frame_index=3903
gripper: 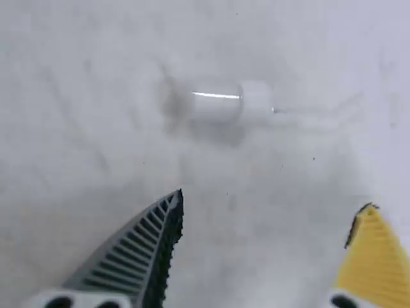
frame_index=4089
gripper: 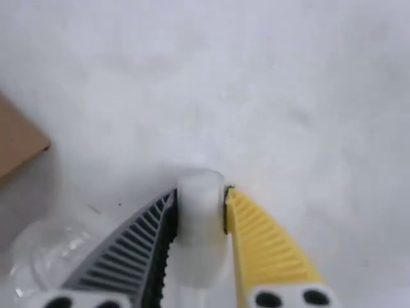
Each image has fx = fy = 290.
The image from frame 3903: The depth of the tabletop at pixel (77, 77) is 128 mm.
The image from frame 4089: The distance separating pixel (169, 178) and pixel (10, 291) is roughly 105 mm.
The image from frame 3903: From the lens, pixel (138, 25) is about 143 mm away.
